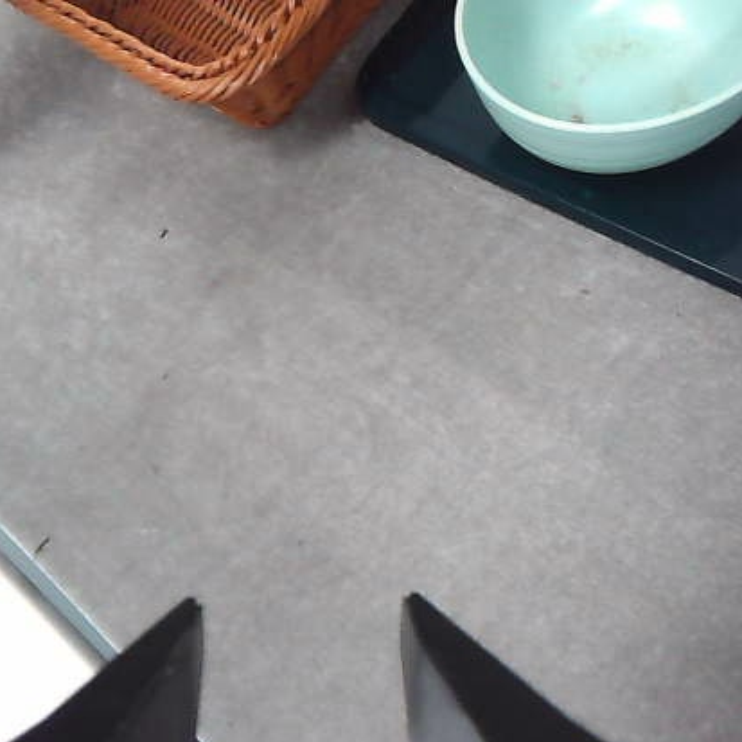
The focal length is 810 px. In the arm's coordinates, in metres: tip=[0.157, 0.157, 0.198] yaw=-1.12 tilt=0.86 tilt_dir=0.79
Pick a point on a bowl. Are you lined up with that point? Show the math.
Bowl: pixel (629, 70)
Going straight down, the gripper lands at: (481, 724)
Error right in the image ≈ 0.084 m
Error up in the image ≈ 0.254 m
Image right, in the arm's axes = (cos(yaw), sin(yaw)) = (cos(-1.12), sin(-1.12)) = (0.436, -0.900)
Image up, in the arm's axes = (-sin(yaw), cos(yaw)) = (0.900, 0.436)
Move = error right × image right + error up × image up = 0.084 × (0.436, -0.900) + 0.254 × (0.900, 0.436) = (0.265, 0.035) m
New position = tip + move = (0.157, 0.157) + (0.265, 0.035) = (0.422, 0.192) m
Length of the move = √(0.265² + 0.035²) = 0.267 m
Lined up (within 0.02 m)? 0.267 ≥ 0.02, so no
